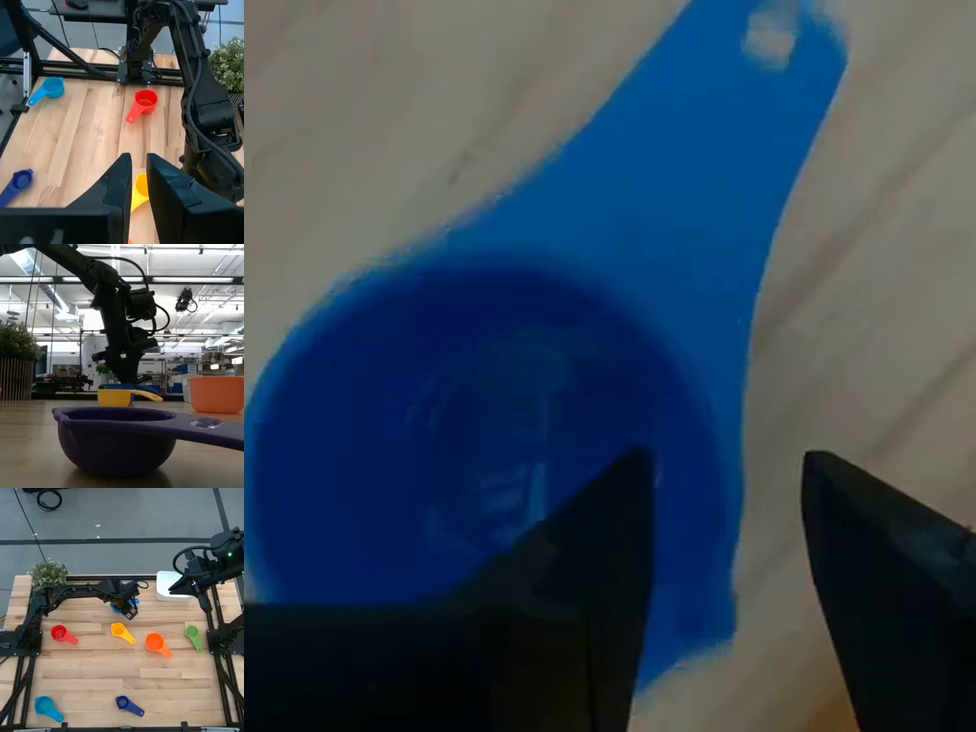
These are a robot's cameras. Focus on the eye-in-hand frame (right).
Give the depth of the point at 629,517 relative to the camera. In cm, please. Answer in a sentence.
It's 7.9 cm away.

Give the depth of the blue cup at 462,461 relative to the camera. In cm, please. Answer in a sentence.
It's 14.6 cm away.

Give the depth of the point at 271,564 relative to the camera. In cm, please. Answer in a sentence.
It's 11.9 cm away.

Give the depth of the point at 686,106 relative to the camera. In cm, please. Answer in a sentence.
It's 14.3 cm away.

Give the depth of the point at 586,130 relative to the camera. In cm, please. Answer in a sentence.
It's 14.5 cm away.

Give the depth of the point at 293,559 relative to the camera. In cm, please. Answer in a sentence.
It's 12.2 cm away.

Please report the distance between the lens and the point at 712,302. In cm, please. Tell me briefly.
Depth: 14.4 cm.

